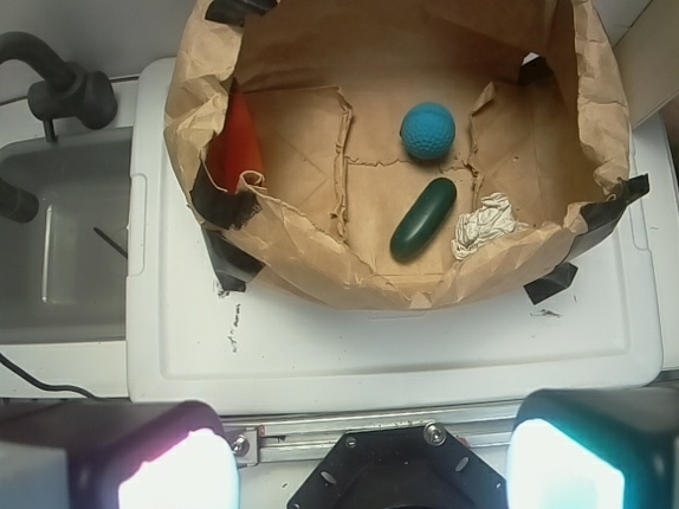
Q1. Need depth of the crumpled paper wad from the camera. [meters] Digits only.
A1. 0.264

Q2. how wide is the blue ball, more than 0.07 m?
A2. no

Q3. Tell me how wide the dark teal capsule is. [meters] Digits only.
A3. 0.028

Q4. Which of the brown paper-lined bin and the white lid is at the front, depth-wise?
A4. brown paper-lined bin

